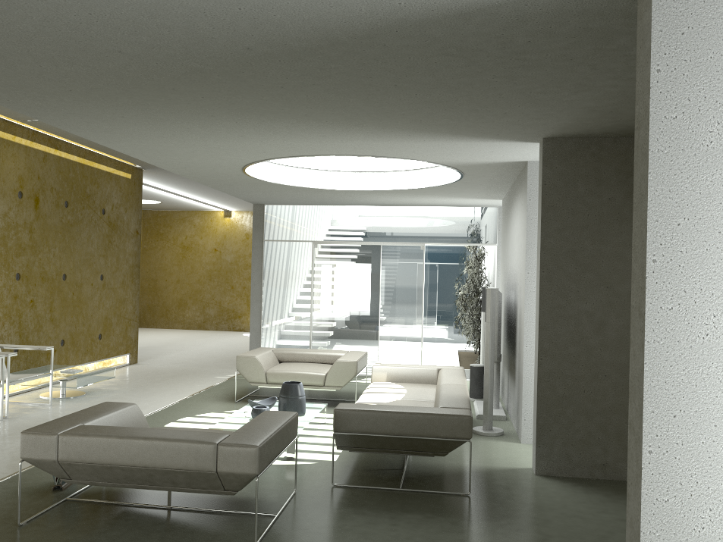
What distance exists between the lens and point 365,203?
10.4 metres

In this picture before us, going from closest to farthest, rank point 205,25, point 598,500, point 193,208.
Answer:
point 205,25 → point 598,500 → point 193,208

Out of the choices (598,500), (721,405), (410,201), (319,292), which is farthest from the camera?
(319,292)

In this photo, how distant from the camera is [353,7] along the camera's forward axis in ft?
9.48

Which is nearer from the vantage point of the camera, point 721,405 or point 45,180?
point 721,405

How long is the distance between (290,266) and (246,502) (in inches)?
256

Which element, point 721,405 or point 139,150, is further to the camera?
point 139,150

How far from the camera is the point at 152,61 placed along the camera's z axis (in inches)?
145

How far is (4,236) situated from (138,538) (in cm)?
535

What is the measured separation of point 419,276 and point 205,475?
696 centimetres

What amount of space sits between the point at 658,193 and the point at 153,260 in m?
17.5

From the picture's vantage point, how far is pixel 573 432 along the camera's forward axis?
211 inches

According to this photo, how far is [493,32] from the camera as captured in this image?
3159 mm

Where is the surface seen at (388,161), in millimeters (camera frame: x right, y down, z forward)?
(323, -1339, 8197)

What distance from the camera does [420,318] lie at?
1049 centimetres

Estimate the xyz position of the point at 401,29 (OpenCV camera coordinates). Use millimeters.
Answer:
(187, -1125, 3135)

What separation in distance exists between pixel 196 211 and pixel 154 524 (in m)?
15.1

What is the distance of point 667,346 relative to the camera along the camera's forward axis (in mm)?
2471

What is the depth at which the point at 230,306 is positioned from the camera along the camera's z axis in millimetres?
18315

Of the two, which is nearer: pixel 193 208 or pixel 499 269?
pixel 499 269

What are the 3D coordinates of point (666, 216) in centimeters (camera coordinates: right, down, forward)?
(112, -20, 248)

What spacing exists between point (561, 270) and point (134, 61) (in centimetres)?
350

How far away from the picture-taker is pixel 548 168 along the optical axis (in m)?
5.41
